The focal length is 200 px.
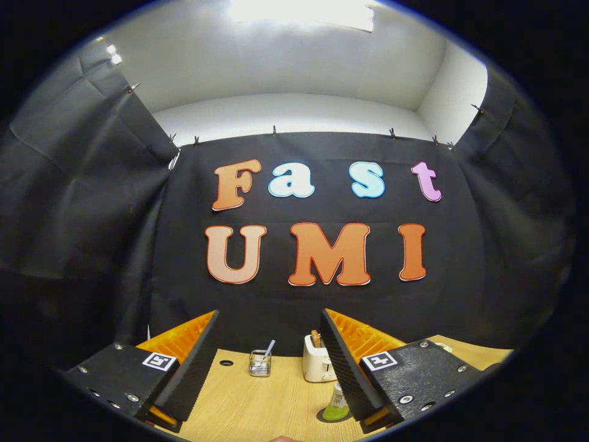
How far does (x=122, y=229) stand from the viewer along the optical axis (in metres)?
0.636

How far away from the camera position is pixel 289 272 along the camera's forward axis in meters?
0.764

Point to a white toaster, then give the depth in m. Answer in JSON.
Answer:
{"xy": [316, 360], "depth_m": 0.433}

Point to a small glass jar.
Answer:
(259, 363)

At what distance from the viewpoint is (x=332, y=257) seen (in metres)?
0.773

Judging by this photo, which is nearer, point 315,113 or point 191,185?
point 191,185

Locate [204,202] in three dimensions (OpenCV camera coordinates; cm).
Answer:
(-44.9, -10.9, 93.7)

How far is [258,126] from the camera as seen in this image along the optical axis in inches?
74.84

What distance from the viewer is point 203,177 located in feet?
3.312

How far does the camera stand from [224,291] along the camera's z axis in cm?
75.6

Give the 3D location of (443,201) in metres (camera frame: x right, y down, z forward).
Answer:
(0.825, -0.134, 0.879)

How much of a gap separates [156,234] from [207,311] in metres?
0.517

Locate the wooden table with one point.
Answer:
[269, 402]

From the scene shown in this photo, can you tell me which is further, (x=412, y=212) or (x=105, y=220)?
(x=412, y=212)

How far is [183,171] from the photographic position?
41.10 inches

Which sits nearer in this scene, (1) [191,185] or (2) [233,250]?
(2) [233,250]

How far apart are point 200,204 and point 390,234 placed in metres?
0.914

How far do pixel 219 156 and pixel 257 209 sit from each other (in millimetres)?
503

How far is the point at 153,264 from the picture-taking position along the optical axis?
0.785m

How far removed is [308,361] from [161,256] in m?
0.838

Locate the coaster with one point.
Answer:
[319,416]
